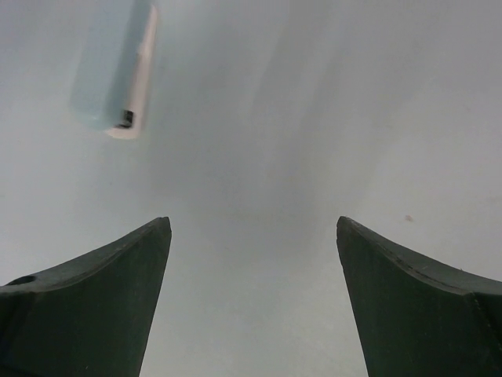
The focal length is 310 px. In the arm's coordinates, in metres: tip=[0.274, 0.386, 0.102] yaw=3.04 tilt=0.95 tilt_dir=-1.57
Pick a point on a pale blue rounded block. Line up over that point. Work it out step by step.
Pale blue rounded block: at (103, 78)
Going straight down, the gripper lands at: (268, 219)
Offset right in the picture ~ -0.100 m
Offset up in the picture ~ 0.091 m
Picture right, in the arm's axes = (cos(yaw), sin(yaw)) = (cos(3.04), sin(3.04)) = (-0.995, 0.101)
Picture up, in the arm's axes = (-sin(yaw), cos(yaw)) = (-0.101, -0.995)
Move = offset right * picture right + offset up * picture up = -0.100 * (-0.995, 0.101) + 0.091 * (-0.101, -0.995) = (0.090, -0.101) m
New position = tip + move = (0.274, 0.386) + (0.090, -0.101) = (0.364, 0.285) m
Length of the move = sqrt(0.090**2 + (-0.101)**2) = 0.135 m
Lined up to begin with (within 0.02 m)? 0.135 >= 0.02, so no
